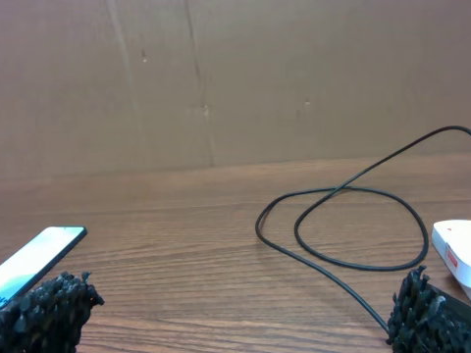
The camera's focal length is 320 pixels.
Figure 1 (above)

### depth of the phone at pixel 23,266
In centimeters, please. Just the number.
42.3

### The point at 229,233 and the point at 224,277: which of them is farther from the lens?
point at 229,233

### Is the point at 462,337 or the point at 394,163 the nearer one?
point at 462,337

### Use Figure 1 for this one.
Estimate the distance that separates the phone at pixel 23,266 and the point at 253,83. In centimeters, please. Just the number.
45.5

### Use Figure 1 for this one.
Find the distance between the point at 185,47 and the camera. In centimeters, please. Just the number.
57.4

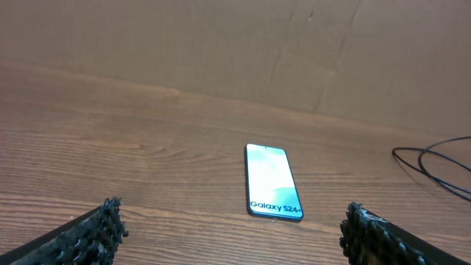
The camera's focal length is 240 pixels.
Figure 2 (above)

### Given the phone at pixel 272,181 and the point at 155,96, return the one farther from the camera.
point at 155,96

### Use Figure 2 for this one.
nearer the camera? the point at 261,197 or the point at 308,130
point at 261,197

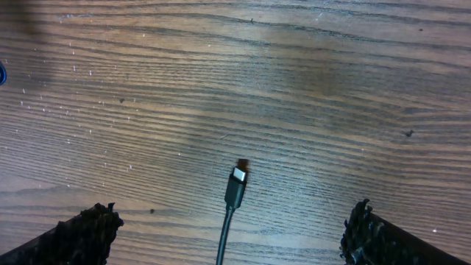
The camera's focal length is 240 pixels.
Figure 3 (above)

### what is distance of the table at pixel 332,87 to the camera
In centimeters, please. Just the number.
12.5

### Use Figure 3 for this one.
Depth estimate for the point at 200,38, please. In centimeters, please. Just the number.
13.4

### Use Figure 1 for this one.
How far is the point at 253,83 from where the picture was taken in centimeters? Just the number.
58.2

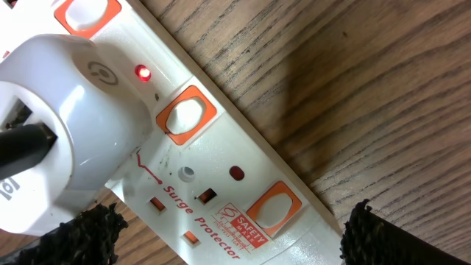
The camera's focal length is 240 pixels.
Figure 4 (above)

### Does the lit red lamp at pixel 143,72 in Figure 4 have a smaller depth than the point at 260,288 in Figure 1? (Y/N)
Y

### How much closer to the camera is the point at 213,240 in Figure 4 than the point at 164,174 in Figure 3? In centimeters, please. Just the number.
5.9

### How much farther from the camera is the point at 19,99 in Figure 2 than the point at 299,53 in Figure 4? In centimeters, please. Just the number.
31.3

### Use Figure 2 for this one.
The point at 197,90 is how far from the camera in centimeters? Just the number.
60.8

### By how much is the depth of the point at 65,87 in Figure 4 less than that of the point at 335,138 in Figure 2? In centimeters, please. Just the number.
48.6

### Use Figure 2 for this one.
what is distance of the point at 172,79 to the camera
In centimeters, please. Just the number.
59.0

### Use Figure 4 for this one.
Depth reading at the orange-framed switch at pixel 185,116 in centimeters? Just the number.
9.7

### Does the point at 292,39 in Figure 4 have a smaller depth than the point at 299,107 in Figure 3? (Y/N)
Y

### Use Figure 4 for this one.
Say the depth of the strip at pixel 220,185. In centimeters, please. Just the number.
10.2

